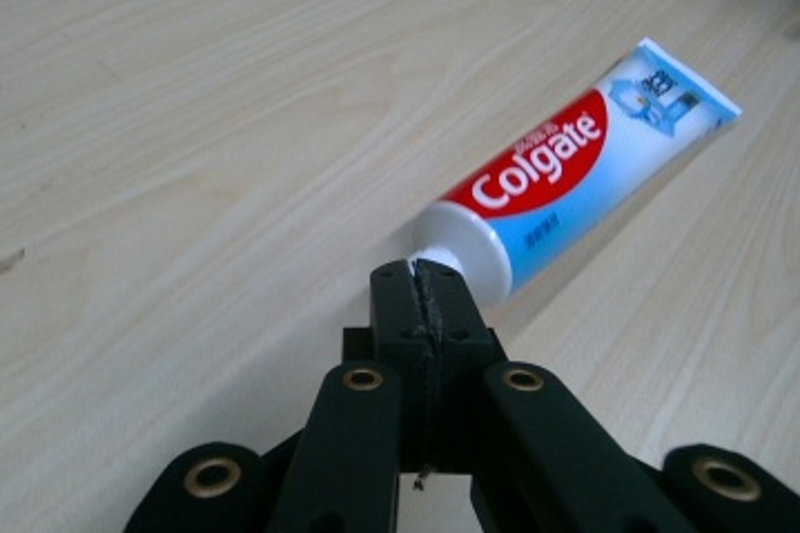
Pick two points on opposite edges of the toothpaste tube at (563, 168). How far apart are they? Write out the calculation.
Actual size ≈ 3.8 cm
Opposite edges: (533, 130), (602, 218)
Size in pixels = √((602 - 533)² + (218 - 130)²) = 112 px
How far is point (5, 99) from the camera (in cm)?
19.0
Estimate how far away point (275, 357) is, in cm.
14.8
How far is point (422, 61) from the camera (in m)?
0.232
